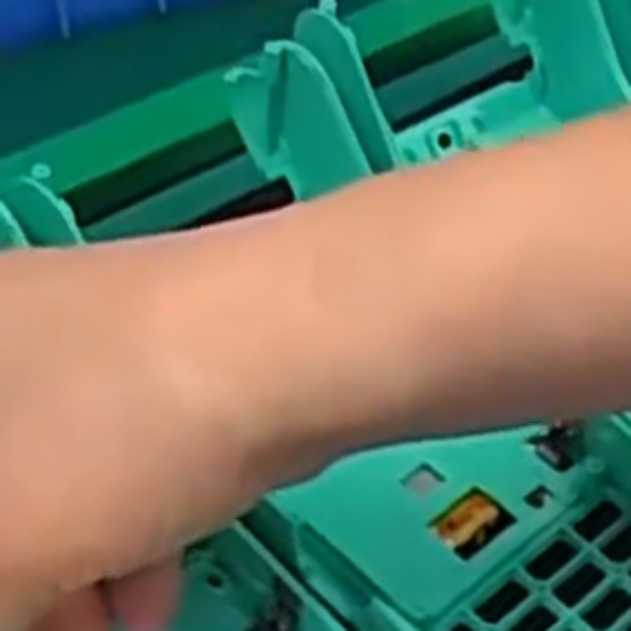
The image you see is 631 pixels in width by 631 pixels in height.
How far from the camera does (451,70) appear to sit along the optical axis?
1.578 ft

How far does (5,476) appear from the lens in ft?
0.87

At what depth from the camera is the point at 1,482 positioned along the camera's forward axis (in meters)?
0.27

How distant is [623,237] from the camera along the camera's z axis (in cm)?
25.4

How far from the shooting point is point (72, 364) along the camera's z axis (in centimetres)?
26.5

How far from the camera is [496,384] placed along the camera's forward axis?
26.3 cm

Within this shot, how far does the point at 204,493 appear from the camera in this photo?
268 millimetres

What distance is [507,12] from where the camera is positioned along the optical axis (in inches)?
17.62

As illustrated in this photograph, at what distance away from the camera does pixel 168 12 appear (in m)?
0.47
